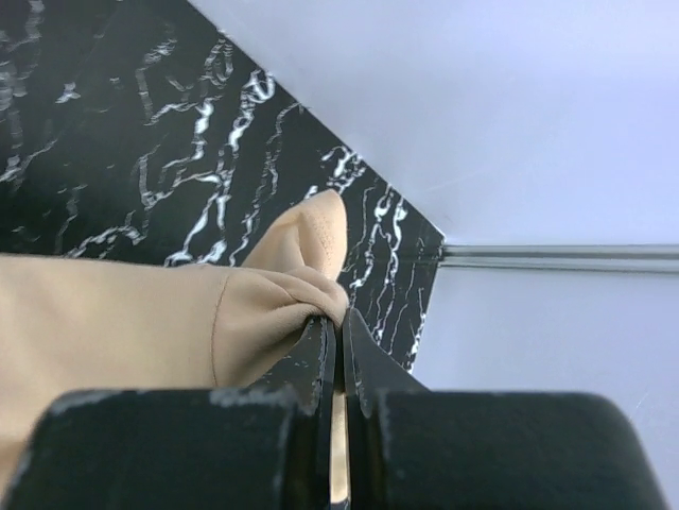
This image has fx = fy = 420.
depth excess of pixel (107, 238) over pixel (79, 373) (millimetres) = 123
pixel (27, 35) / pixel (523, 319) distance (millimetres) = 605
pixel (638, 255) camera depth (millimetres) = 506
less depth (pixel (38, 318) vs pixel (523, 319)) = pixel (38, 318)
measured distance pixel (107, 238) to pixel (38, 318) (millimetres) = 131
